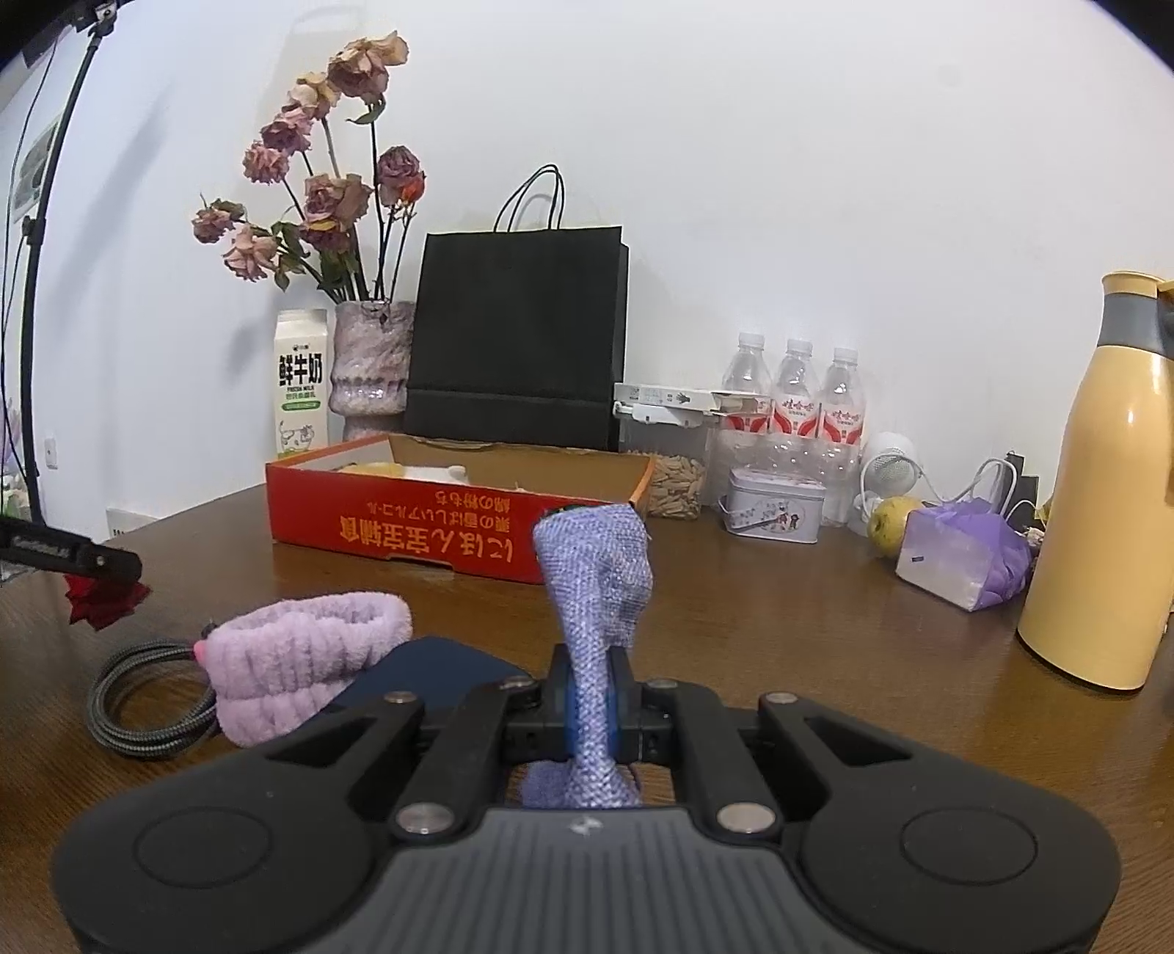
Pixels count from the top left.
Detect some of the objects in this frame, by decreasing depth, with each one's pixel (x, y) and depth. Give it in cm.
- plastic water bottle: [748, 371], 62.7 cm
- plastic water bottle: [796, 394], 62.3 cm
- plastic water bottle: [842, 402], 59.9 cm
- white milk carton: [301, 367], 59.5 cm
- black paper bag: [519, 337], 58.3 cm
- purple tissue pack: [965, 554], 39.6 cm
- red cardboard box: [485, 528], 39.3 cm

